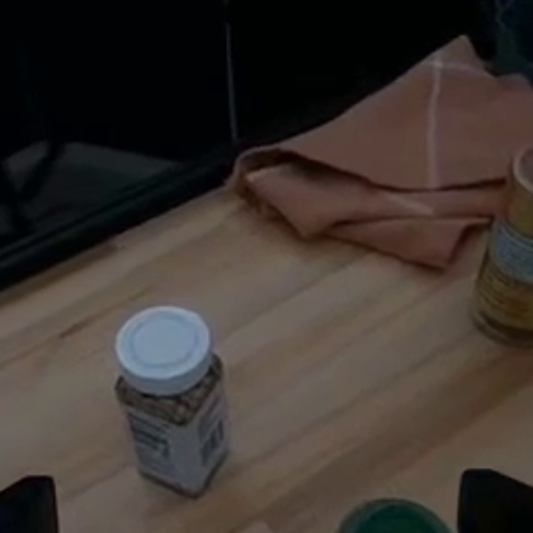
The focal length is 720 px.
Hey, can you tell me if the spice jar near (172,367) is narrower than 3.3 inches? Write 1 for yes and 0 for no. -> 1
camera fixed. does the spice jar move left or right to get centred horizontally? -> right
